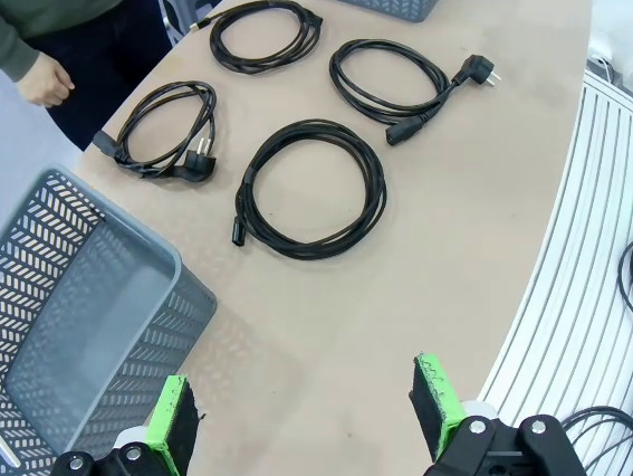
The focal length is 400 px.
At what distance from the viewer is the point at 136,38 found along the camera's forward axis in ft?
2.390

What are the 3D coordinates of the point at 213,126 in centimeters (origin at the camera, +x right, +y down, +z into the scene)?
(-12.9, -14.2, 48.7)

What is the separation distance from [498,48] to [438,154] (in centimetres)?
24.1

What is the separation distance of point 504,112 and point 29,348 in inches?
27.31

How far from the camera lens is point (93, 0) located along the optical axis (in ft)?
1.804

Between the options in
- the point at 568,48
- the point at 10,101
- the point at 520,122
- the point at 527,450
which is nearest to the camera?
the point at 527,450

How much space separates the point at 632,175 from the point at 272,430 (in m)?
0.762

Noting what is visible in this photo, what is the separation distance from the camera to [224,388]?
0.385 m

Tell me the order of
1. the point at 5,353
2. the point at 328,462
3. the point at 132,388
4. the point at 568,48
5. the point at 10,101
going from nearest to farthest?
1. the point at 132,388
2. the point at 328,462
3. the point at 5,353
4. the point at 568,48
5. the point at 10,101

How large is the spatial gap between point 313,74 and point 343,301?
0.311 metres

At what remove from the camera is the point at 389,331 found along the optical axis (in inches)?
15.57

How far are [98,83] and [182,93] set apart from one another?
33.5 cm

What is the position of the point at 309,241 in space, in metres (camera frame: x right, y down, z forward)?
(-0.007, 0.004, 0.435)

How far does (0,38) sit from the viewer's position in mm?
436

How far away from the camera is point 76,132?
765 mm

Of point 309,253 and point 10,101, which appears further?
point 10,101

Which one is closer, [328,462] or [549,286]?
[328,462]

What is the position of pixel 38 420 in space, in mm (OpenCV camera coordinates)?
(-343, 219, 375)

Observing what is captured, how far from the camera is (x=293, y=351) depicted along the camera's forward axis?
39.5 cm

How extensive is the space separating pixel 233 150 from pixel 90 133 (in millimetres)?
516

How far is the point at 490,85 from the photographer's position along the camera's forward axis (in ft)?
1.647

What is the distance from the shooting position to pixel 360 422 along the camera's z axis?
1.198ft

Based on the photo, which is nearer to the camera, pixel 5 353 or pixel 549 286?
pixel 5 353
